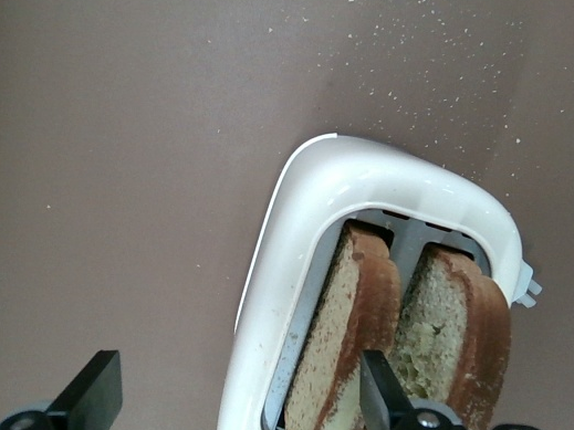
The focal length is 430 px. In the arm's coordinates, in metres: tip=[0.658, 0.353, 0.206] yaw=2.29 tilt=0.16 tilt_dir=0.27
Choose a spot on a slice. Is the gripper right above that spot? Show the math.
Slice: at (361, 301)
Spot straight below the gripper: (256, 293)
Offset right in the picture ≈ 0.046 m
Offset up in the picture ≈ 0.024 m
Picture right, in the arm's axes = (cos(yaw), sin(yaw)) = (cos(2.29), sin(2.29)) = (-0.659, 0.752)
Picture up, in the arm's axes = (-sin(yaw), cos(yaw)) = (-0.752, -0.659)
Move = offset right × picture right + offset up × picture up = 0.046 × (-0.659, 0.752) + 0.024 × (-0.752, -0.659) = (-0.048, 0.019) m
Target = tip + move = (0.658, 0.353) + (-0.048, 0.019) = (0.610, 0.372) m
Length of the move = √((-0.048)² + 0.019²) = 0.052 m
Lined up (within 0.02 m)? 0.052 ≥ 0.02, so no
